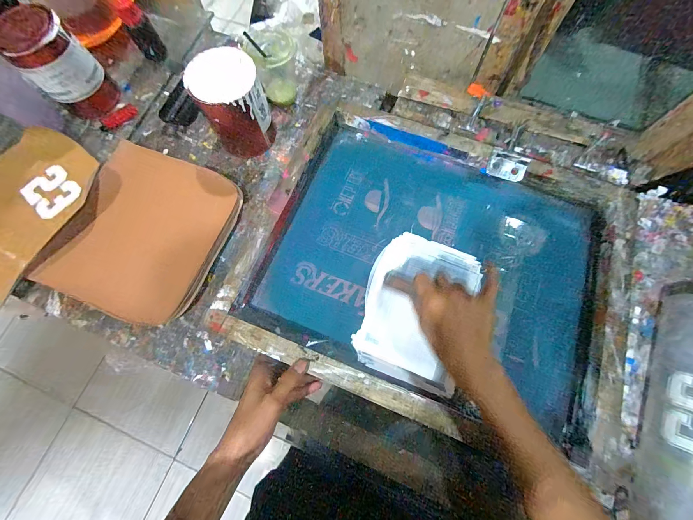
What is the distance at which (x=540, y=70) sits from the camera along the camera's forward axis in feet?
2.167

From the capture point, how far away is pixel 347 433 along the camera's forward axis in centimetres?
45.0

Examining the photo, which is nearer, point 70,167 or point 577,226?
point 577,226

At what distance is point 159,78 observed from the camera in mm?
631

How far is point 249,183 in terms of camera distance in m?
0.568

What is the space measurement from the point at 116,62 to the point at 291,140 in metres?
0.415

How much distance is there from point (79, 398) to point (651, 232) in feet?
5.281

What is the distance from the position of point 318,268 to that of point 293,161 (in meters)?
0.189

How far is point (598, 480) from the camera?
1.173 feet

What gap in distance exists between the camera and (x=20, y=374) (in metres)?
1.052

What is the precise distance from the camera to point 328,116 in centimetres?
54.3

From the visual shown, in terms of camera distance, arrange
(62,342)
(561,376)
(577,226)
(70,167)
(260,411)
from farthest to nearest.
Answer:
1. (62,342)
2. (70,167)
3. (577,226)
4. (561,376)
5. (260,411)

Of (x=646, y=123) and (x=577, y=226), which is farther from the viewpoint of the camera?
(x=646, y=123)

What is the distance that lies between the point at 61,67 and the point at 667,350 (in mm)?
1046

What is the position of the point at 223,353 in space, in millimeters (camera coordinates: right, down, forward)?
(-192, 147, 479)

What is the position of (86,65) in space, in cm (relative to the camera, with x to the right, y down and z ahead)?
(-46.4, -34.7, 54.7)

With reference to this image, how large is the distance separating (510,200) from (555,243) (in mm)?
100

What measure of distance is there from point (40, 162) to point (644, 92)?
46.05 inches

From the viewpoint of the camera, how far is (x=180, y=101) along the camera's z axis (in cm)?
61.1

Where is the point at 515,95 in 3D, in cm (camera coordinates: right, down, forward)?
(39.1, -38.0, 69.2)

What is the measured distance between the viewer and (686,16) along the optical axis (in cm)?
50.1

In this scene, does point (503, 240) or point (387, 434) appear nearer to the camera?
point (387, 434)

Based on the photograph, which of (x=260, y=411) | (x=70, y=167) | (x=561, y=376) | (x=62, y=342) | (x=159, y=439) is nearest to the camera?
(x=260, y=411)
